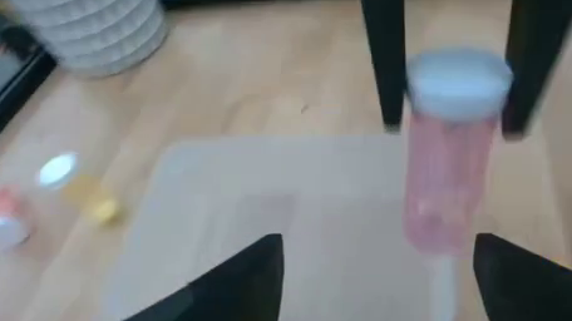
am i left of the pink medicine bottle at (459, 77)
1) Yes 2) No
1
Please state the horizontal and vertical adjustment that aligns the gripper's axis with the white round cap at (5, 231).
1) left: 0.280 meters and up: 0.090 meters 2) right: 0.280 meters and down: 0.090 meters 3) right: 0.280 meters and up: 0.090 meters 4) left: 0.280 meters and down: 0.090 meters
4
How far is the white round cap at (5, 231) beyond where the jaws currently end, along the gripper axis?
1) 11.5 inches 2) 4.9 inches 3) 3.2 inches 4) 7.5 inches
4
